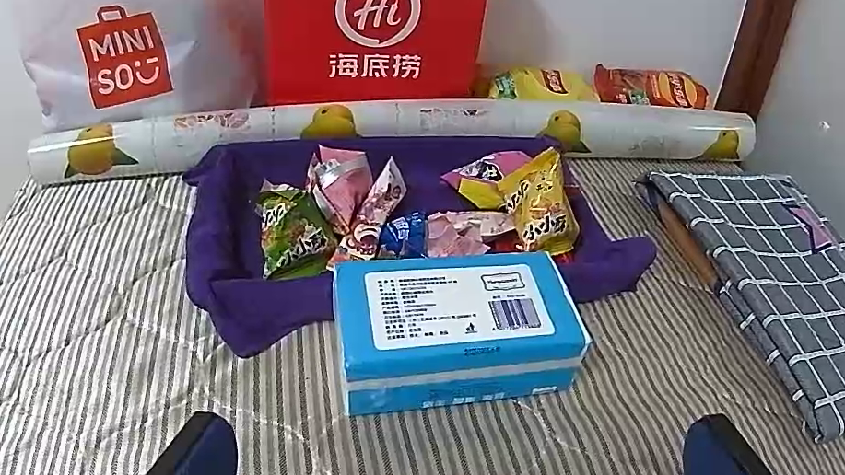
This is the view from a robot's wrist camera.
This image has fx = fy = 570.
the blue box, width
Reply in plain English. The real width of the blue box is roughly 9.8 centimetres.
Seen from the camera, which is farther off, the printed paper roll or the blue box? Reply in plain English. Given the printed paper roll and the blue box, the farther one from the lens is the printed paper roll.
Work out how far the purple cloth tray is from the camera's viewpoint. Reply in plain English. The camera is separated from the purple cloth tray by 37.5 centimetres.
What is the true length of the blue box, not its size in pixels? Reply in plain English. Taking its longest dimension, the blue box measures about 15.4 centimetres.
